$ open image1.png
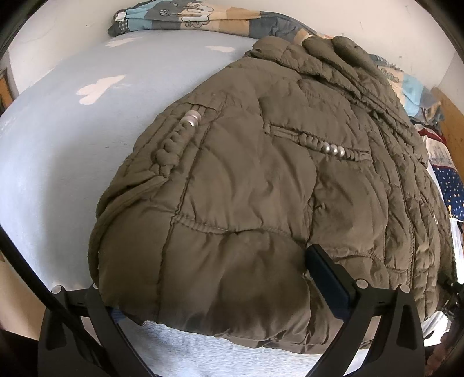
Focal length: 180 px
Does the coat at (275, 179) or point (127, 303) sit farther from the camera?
the coat at (275, 179)
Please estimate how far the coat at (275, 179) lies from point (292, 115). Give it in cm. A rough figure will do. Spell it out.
eight centimetres
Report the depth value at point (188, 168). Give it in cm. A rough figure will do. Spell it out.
nine centimetres
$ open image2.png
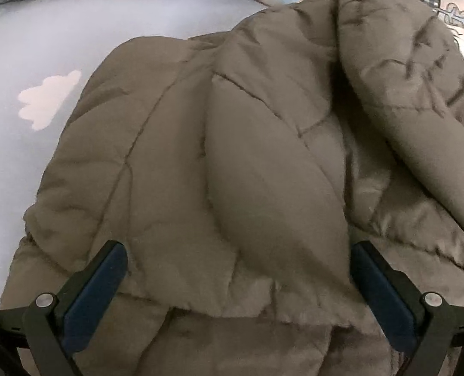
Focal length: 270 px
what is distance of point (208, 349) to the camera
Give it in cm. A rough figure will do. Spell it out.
eleven centimetres
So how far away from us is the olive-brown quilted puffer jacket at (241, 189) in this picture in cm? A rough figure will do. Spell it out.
eleven centimetres
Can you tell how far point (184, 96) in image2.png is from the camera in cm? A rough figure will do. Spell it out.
fourteen centimetres
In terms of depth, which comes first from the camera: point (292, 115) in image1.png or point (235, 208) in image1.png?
point (235, 208) in image1.png
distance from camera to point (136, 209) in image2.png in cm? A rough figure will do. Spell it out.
twelve centimetres
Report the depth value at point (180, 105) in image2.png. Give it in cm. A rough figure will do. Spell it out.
fourteen centimetres
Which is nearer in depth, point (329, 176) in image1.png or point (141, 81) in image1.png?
point (329, 176) in image1.png
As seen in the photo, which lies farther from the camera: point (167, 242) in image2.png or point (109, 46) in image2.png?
point (109, 46) in image2.png
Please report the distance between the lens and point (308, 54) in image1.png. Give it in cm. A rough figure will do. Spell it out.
twenty-four centimetres
